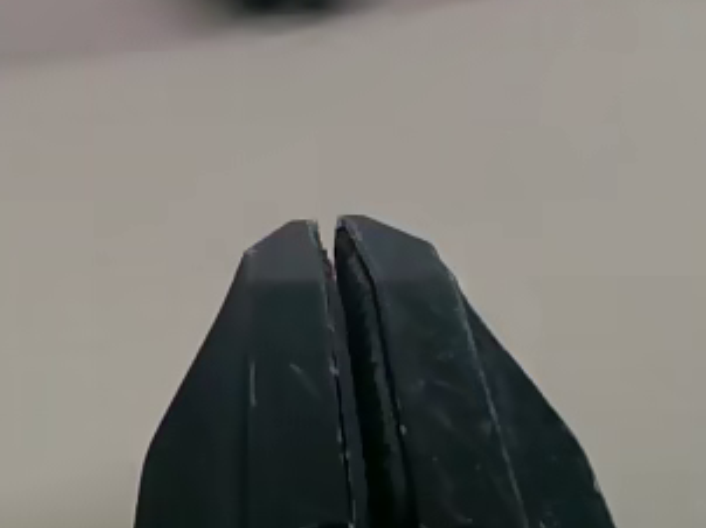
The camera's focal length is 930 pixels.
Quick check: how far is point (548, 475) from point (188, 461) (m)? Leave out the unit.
0.025
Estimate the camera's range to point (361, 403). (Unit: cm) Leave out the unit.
7.1
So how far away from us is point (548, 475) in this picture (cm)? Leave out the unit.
6.6
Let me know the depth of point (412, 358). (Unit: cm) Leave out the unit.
7.1
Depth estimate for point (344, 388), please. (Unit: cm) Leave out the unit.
7.1
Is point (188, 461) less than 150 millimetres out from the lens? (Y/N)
Y
